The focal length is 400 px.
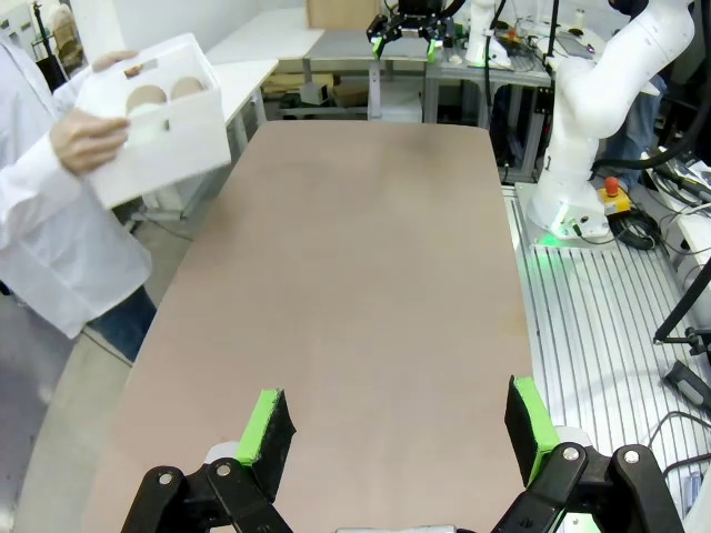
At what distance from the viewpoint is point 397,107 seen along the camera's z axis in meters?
1.963

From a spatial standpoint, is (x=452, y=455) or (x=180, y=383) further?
(x=180, y=383)

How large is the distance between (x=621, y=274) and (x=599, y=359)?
255mm

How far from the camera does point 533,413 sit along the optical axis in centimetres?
10.3

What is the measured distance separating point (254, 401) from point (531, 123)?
1.872m

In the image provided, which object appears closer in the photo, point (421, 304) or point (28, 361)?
point (421, 304)

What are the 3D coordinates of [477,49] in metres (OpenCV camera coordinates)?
(0.590, -1.096, 1.691)

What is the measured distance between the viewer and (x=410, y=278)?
25.65 inches

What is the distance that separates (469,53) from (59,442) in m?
2.625

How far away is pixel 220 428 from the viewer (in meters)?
0.497

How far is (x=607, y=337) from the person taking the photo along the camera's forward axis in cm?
69.9

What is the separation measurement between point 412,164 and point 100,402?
1.586 m

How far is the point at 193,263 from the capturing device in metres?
0.700

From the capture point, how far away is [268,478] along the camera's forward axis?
104 mm

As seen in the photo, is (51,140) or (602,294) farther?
(602,294)

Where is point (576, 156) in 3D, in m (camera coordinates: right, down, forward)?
(0.466, -0.251, 0.742)

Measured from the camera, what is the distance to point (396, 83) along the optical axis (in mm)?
2164

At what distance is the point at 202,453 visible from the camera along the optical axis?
1.544ft

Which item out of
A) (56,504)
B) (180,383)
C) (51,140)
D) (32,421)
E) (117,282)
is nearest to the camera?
(51,140)

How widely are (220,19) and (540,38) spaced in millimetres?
2000

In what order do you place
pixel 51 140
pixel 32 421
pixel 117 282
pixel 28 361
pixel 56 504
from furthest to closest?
pixel 28 361 > pixel 32 421 > pixel 56 504 > pixel 117 282 > pixel 51 140

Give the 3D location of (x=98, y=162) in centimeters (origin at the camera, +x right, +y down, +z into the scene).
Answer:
(-33.6, -14.6, 43.6)

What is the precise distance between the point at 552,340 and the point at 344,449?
0.464 meters
